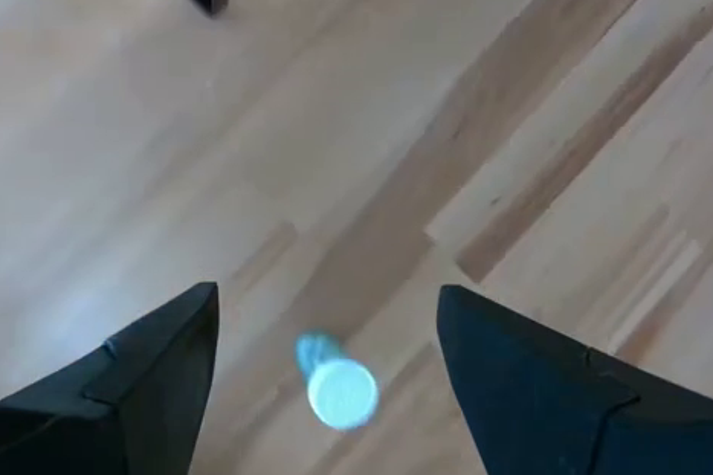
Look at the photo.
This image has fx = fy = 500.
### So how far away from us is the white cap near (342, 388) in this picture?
194 millimeters

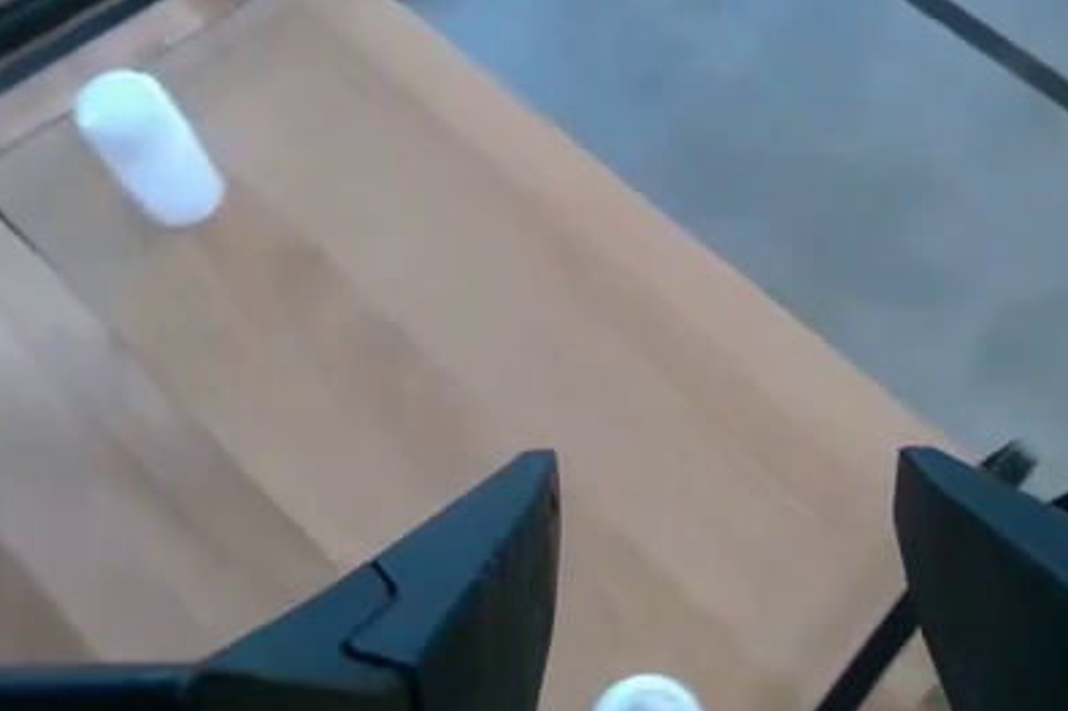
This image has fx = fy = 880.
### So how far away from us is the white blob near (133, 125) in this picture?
318 millimeters

